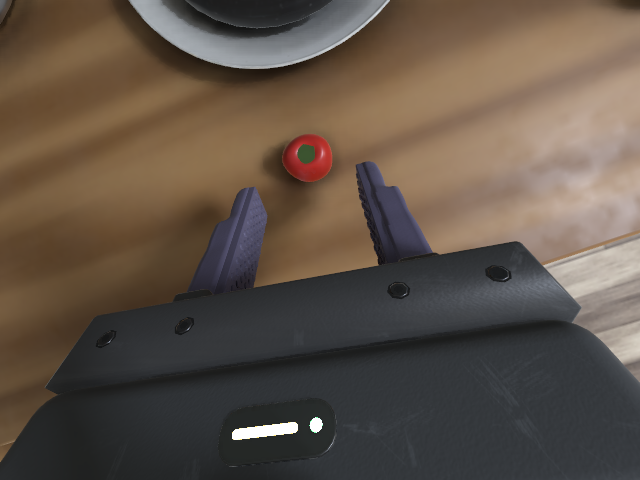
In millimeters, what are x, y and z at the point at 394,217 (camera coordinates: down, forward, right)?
(-8, 100, 27)

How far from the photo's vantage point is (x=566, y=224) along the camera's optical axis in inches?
6.88

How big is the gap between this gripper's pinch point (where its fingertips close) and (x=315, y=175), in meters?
0.024

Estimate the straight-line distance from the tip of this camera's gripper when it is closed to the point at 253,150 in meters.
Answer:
0.065

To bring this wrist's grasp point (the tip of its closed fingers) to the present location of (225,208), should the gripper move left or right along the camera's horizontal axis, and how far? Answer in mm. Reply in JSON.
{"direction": "left", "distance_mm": 61}

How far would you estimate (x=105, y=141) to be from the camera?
0.198m

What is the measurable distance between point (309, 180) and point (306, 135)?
0.027 metres

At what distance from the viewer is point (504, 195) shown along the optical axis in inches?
6.96

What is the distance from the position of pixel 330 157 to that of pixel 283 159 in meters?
0.029

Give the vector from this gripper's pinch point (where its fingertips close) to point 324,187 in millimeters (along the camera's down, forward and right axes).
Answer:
(-9, 37, 9)

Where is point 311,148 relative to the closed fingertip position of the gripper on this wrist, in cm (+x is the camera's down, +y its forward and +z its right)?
(-2.8, 1.2, 0.1)

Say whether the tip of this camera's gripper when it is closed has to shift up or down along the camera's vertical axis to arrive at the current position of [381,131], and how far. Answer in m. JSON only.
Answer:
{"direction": "up", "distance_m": 0.044}

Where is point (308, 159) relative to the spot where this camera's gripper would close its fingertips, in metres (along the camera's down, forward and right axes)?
(-0.021, 0.013, -0.001)

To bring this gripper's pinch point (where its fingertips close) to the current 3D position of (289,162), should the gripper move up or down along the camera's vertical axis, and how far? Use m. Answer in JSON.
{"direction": "up", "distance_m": 0.020}

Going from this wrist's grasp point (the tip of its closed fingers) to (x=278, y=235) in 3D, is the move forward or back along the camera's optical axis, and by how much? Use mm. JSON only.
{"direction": "forward", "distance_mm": 43}

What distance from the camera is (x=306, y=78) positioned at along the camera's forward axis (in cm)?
18.1

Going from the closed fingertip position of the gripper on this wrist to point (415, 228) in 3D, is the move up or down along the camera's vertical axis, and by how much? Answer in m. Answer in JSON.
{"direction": "down", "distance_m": 0.023}

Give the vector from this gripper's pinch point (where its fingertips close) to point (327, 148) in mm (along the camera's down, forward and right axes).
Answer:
(-28, 14, 11)

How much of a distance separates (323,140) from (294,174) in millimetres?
27

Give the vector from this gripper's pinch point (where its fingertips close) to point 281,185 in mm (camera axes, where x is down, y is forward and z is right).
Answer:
(-11, 39, -20)
